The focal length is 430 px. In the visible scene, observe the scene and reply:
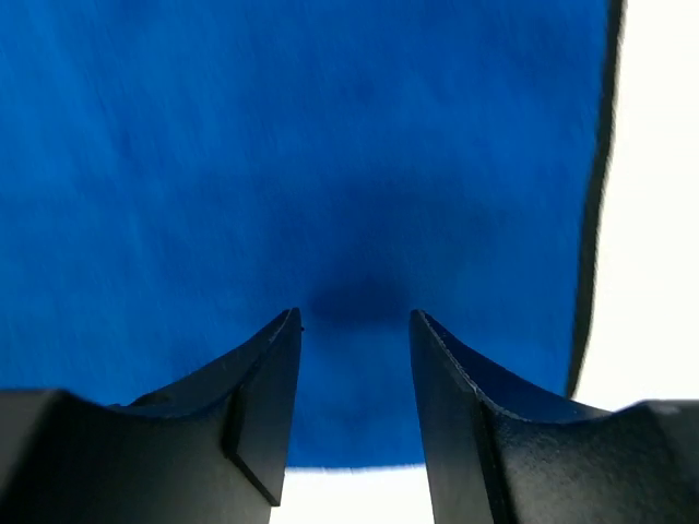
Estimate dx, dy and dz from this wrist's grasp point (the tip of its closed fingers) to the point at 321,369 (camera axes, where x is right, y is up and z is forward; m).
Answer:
(-0.011, -0.024, 0.019)

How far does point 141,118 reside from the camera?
13.8cm

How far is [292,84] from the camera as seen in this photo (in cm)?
13.2

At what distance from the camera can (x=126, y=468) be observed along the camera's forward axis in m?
0.045

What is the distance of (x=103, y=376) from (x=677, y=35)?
0.240 m

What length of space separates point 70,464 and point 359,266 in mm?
119

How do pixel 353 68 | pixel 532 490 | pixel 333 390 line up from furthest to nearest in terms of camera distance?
pixel 333 390, pixel 353 68, pixel 532 490

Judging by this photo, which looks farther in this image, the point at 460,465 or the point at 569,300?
the point at 569,300

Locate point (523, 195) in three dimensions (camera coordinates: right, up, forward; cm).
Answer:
(5.6, 2.2, 14.0)

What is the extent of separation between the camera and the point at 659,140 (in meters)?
0.140

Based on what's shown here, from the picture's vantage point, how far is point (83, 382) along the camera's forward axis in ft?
0.599

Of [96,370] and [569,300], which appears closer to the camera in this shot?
[569,300]

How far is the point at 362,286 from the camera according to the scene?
0.155m

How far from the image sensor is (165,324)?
0.558 feet

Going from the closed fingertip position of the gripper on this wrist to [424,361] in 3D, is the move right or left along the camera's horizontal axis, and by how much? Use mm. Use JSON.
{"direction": "right", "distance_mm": 21}

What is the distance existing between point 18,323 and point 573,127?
0.724ft

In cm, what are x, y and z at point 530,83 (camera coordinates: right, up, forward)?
(5.4, 5.5, 12.9)

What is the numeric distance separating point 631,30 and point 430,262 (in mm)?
91

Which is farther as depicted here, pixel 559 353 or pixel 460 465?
pixel 559 353

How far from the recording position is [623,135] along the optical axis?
5.42 inches

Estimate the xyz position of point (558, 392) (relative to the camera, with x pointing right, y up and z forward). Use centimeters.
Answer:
(8.6, -5.4, 17.7)

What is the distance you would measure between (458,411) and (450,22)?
10.7 cm

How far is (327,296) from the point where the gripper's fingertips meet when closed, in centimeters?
1.3

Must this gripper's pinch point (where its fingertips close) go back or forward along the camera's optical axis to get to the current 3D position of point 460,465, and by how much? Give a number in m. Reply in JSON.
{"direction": "back", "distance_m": 0.073}

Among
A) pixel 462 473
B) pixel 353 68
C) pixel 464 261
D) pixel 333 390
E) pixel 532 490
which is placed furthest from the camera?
pixel 333 390

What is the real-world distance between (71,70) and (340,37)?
0.275ft

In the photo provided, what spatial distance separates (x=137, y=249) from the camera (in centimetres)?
15.8
